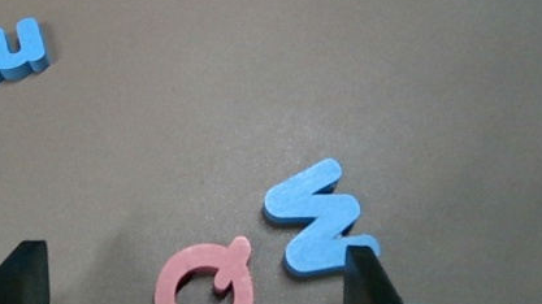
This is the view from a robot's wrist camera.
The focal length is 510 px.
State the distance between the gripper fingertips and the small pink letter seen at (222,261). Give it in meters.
0.009m from the fingertips.
